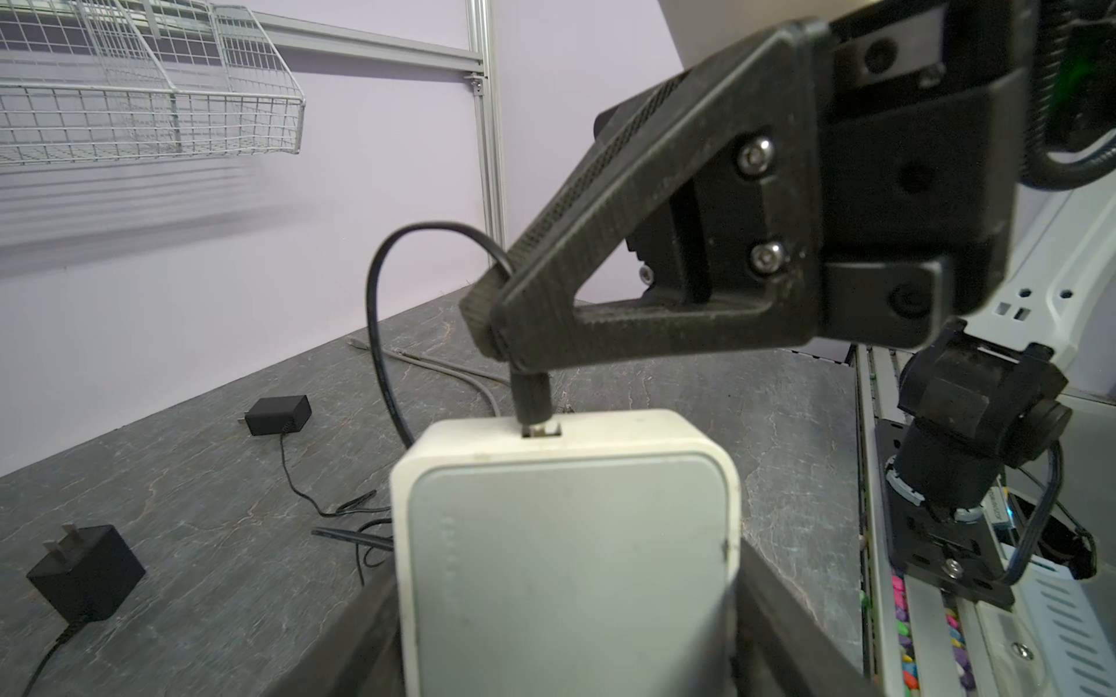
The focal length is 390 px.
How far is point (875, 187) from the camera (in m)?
0.086
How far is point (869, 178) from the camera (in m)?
0.086
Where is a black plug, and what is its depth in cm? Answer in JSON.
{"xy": [532, 401], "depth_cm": 8.3}
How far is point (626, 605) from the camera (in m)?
0.081
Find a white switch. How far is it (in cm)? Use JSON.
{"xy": [567, 543], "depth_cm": 7.9}
